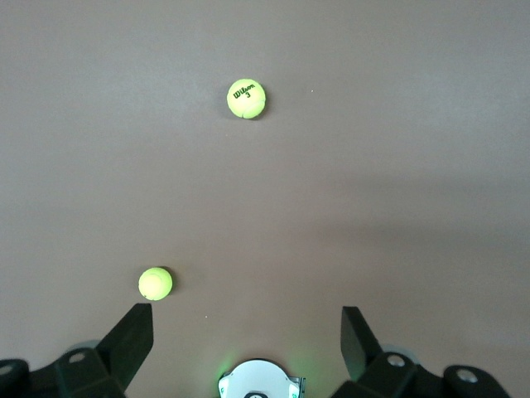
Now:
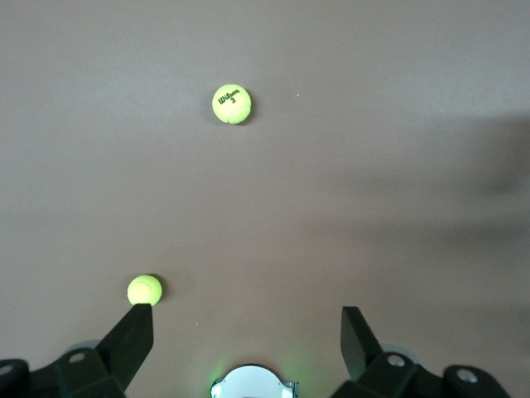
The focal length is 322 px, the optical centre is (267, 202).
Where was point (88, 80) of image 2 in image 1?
[104, 72]
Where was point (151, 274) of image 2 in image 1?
[163, 267]
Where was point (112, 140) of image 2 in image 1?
[126, 133]
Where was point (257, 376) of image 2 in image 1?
[264, 371]
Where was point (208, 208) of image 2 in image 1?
[220, 202]
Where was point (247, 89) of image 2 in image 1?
[262, 85]
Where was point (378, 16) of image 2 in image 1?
[395, 12]
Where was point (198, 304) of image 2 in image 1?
[207, 298]
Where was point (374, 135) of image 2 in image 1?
[388, 132]
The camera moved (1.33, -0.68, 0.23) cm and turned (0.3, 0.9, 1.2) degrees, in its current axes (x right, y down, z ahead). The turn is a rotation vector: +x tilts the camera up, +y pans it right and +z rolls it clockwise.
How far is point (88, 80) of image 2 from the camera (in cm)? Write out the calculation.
Same point in image 1: (104, 72)
Lens distortion: small
Corrected for the turn = (104, 72) rotated by (-0.3, -0.9, -1.2) degrees = (95, 76)
Shift in x = 95 - 88 = 7 px, too small to triangulate
Depth by eye ≈ 61.1 cm
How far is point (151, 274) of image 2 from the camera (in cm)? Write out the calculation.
Same point in image 1: (163, 267)
Lens distortion: small
Corrected for the turn = (163, 267) rotated by (-0.3, -0.9, -1.2) degrees = (159, 271)
Shift in x = 159 - 151 = 8 px, too small to triangulate
Depth by eye ≈ 69.6 cm
